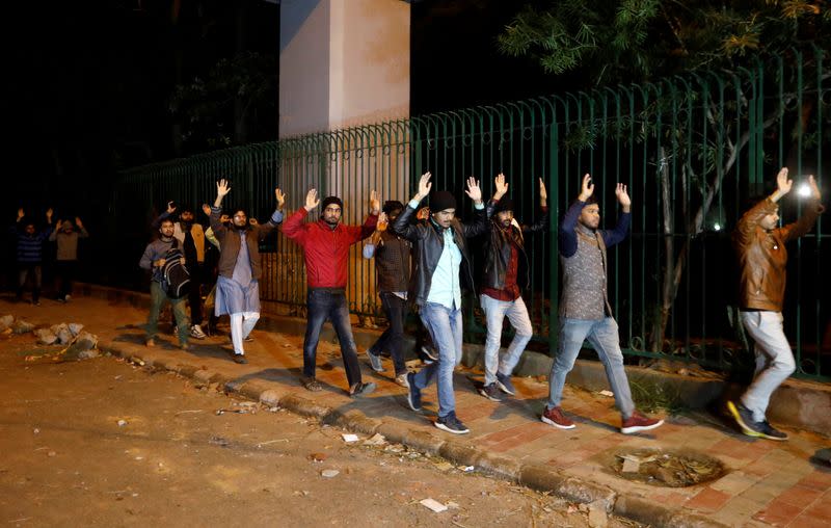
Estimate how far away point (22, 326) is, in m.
11.469
